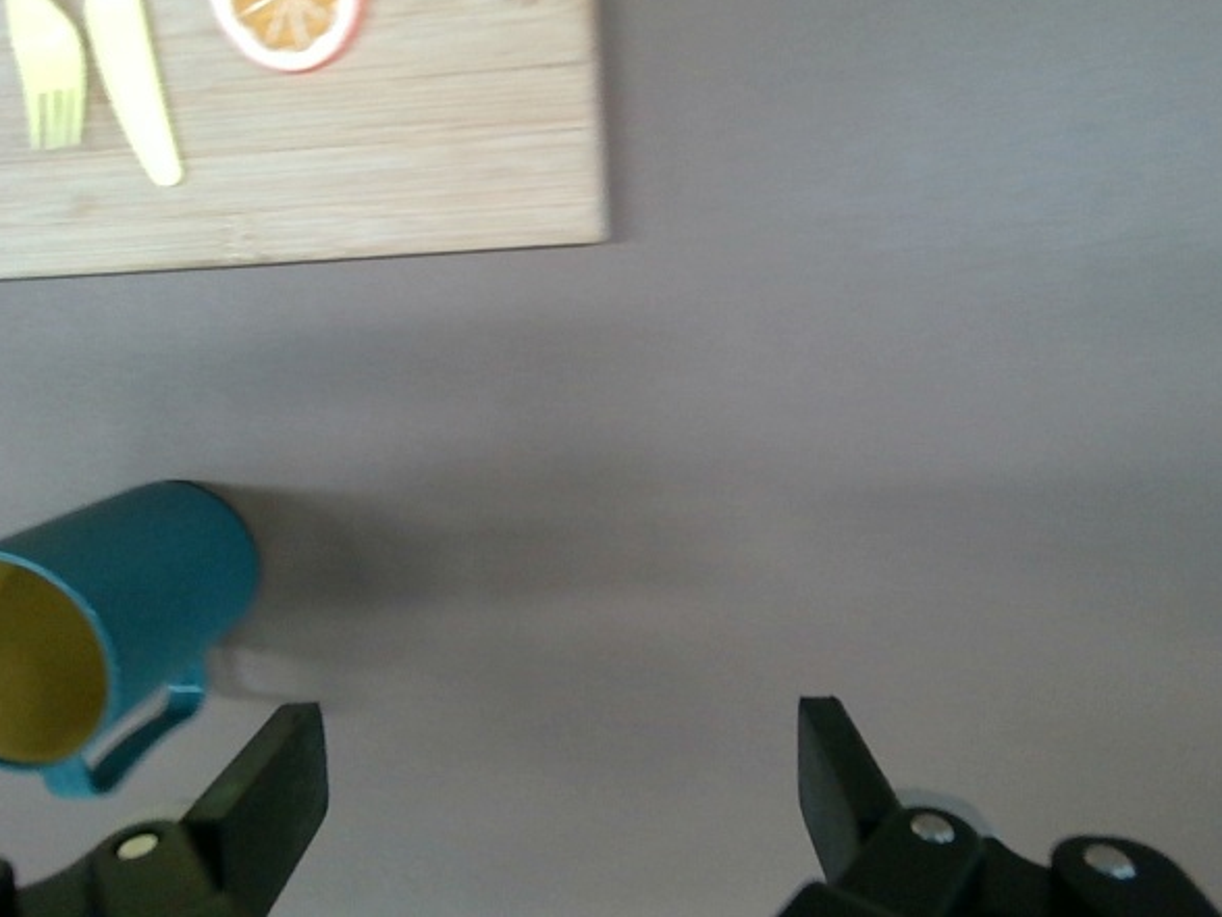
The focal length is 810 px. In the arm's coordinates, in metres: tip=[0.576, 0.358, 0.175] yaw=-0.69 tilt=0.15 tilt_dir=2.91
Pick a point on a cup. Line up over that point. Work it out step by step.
Cup: pixel (92, 614)
Spot straight below the gripper: (641, 490)
Gap right in the image ≈ -0.171 m
Gap up in the image ≈ -0.019 m
Image right, in the arm's axes = (cos(yaw), sin(yaw)) = (cos(-0.69), sin(-0.69)) = (0.771, -0.637)
Image up, in the arm's axes = (-sin(yaw), cos(yaw)) = (0.637, 0.771)
Move = gap right * image right + gap up * image up = -0.171 * (0.771, -0.637) + (-0.019) * (0.637, 0.771) = (-0.144, 0.094) m
New position = tip + move = (0.576, 0.358) + (-0.144, 0.094) = (0.432, 0.452) m
Distance to move = sqrt((-0.144)^2 + 0.094^2) = 0.172 m
Already lined up (within 0.02 m)? 0.172 >= 0.02, so no
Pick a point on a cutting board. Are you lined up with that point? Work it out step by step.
Cutting board: pixel (452, 136)
Spot straight below the gripper: (641, 490)
Gap right in the image ≈ -0.068 m
Gap up in the image ≈ 0.139 m
Image right, in the arm's axes = (cos(yaw), sin(yaw)) = (cos(-0.69), sin(-0.69)) = (0.771, -0.637)
Image up, in the arm's axes = (-sin(yaw), cos(yaw)) = (0.637, 0.771)
Move = gap right * image right + gap up * image up = -0.068 * (0.771, -0.637) + 0.139 * (0.637, 0.771) = (0.036, 0.150) m
New position = tip + move = (0.576, 0.358) + (0.036, 0.150) = (0.612, 0.508) m
Distance to move = sqrt(0.036^2 + 0.150^2) = 0.154 m
Lined up (within 0.02 m)? 0.154 >= 0.02, so no
